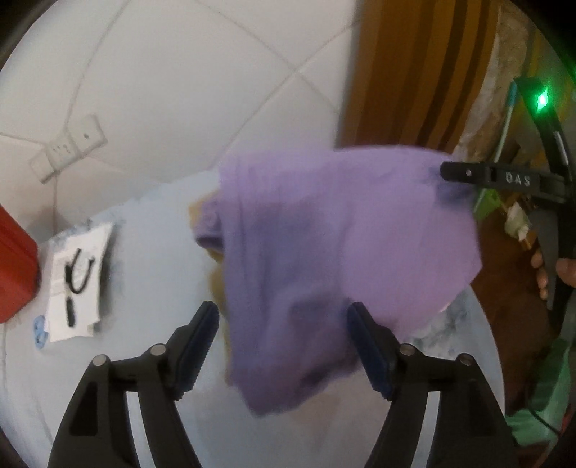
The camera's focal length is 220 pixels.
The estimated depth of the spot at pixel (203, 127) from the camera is 449 mm.
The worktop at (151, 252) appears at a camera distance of 306 mm.
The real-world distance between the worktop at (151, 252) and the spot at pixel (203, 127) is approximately 324 mm.
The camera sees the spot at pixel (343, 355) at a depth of 106 mm.
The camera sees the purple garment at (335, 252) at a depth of 123 mm.
